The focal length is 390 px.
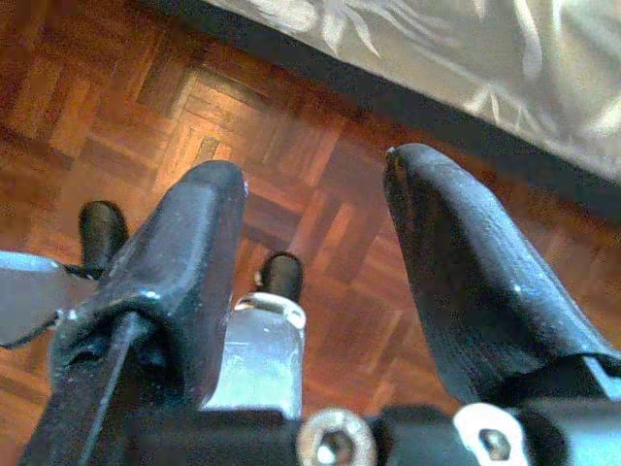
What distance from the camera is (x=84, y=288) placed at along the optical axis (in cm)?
41.9

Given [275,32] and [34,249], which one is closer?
[275,32]

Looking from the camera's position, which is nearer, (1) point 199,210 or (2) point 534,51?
(1) point 199,210

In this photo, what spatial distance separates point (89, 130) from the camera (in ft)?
2.158

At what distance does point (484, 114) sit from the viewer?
434 millimetres

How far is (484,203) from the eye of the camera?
0.065 meters

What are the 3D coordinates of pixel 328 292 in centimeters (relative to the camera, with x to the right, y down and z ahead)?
(3.9, 11.0, 68.8)

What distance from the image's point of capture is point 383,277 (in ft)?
2.245

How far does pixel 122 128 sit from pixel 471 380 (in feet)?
2.332

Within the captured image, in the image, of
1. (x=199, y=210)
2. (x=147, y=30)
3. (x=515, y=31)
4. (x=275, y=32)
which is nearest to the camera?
(x=199, y=210)

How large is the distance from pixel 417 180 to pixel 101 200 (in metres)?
0.696

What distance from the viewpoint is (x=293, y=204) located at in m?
0.673

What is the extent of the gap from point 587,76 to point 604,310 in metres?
0.574

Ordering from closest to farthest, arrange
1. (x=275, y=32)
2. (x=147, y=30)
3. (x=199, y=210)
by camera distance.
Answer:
(x=199, y=210)
(x=275, y=32)
(x=147, y=30)

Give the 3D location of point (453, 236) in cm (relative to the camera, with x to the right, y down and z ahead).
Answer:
(2.5, 0.1, 6.5)

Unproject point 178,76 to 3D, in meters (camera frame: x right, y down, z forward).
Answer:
(-0.215, -0.259, 0.649)

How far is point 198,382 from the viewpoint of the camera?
2.61 inches

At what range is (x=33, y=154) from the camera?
662 millimetres

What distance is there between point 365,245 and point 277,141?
9.25 inches

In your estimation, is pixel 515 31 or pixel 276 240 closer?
pixel 515 31

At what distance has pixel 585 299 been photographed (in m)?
0.711

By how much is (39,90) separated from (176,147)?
247mm

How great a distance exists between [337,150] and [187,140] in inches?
10.02
